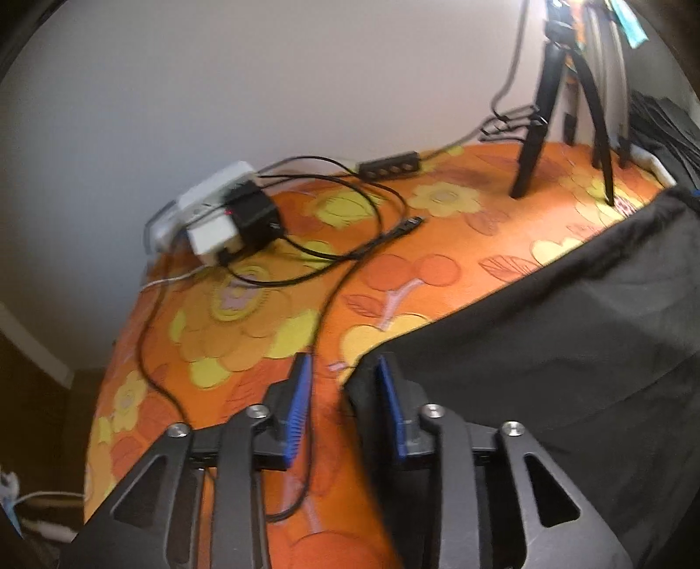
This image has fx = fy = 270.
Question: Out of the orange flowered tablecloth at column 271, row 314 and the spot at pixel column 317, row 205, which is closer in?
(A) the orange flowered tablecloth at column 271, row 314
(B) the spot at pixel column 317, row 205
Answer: A

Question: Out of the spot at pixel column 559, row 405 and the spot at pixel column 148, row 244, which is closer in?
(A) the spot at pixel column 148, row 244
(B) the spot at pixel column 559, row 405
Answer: B

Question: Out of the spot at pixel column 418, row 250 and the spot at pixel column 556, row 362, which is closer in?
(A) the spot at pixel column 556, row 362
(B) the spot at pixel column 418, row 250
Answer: A

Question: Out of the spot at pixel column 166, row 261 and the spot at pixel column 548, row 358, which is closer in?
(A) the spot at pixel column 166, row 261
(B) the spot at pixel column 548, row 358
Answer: B

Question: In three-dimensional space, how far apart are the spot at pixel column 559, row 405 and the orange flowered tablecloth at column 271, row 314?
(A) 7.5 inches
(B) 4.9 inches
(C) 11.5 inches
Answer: A

